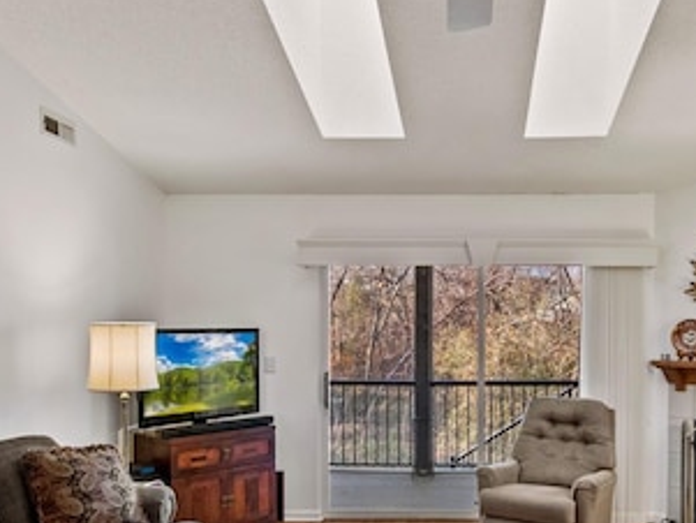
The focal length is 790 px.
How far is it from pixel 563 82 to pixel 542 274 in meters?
1.92

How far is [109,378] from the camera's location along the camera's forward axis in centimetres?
454

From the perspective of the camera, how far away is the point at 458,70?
13.8ft

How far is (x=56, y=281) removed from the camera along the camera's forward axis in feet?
14.9

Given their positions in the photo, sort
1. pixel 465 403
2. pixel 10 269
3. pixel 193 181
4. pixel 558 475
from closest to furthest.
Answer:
pixel 10 269 < pixel 558 475 < pixel 193 181 < pixel 465 403

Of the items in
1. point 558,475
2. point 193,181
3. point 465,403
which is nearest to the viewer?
point 558,475

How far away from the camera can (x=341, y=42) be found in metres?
4.48

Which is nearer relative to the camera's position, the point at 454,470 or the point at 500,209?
the point at 500,209

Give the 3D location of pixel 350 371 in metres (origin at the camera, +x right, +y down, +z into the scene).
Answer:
(0.03, 1.00, 7.04)

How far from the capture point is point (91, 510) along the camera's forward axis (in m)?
3.52

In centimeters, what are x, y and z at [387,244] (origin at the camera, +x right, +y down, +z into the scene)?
(30, -12, 585)

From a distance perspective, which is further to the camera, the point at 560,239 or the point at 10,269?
the point at 560,239

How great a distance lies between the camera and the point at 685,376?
526 centimetres

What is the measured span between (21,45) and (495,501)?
3581 millimetres

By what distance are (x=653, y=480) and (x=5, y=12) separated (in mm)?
5008

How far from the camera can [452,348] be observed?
269 inches

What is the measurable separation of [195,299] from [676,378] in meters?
3.57

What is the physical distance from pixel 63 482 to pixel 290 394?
2576mm

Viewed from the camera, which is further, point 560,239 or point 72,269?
point 560,239

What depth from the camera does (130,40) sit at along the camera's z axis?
13.1ft

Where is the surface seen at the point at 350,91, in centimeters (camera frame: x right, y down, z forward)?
(3, -102, 492)

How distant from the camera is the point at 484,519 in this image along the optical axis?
4754 millimetres

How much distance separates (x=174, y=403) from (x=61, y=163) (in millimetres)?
1717
